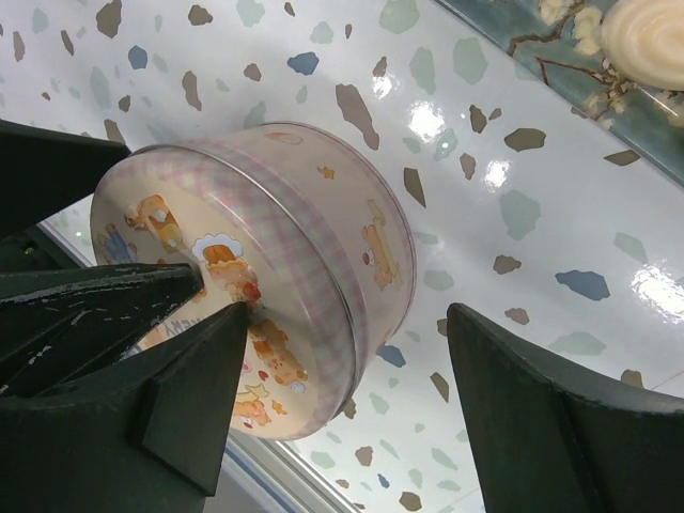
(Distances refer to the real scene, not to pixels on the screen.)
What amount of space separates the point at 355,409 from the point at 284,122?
171 millimetres

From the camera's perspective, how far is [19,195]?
18.4 cm

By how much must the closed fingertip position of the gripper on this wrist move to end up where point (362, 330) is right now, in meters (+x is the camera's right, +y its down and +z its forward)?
(0.006, 0.007, 0.006)

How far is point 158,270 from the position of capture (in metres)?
0.140

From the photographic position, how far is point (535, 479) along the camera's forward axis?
0.080 metres

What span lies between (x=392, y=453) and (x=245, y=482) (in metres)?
0.167

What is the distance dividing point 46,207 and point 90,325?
97mm

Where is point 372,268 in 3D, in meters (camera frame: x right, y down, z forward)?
(0.008, 0.002, 0.162)

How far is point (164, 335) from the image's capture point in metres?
0.177

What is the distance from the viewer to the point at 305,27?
17.6cm

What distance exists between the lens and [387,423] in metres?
0.249

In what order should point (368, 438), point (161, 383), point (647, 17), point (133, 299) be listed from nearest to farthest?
point (161, 383) < point (647, 17) < point (133, 299) < point (368, 438)

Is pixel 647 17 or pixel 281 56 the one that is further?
pixel 281 56

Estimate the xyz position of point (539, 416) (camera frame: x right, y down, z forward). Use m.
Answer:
(0.036, 0.029, 0.079)

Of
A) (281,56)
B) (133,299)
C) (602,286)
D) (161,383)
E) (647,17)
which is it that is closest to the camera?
(161,383)

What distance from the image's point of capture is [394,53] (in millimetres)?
163

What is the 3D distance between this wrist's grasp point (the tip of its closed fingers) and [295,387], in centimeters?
3.5

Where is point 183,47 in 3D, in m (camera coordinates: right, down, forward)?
(-0.085, -0.109, 0.211)

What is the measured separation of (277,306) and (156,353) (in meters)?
0.049

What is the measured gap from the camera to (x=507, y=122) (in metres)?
0.154

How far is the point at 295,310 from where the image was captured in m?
0.137

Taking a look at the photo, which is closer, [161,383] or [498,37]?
[161,383]

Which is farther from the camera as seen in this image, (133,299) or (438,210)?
(438,210)

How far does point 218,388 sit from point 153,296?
1.81 inches

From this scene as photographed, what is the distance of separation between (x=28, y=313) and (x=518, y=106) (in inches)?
6.67

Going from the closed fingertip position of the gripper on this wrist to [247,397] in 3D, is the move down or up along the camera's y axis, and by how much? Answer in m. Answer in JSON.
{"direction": "down", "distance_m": 0.039}

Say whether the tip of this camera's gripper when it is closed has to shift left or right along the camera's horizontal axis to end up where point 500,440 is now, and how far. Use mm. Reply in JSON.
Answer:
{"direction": "right", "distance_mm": 37}
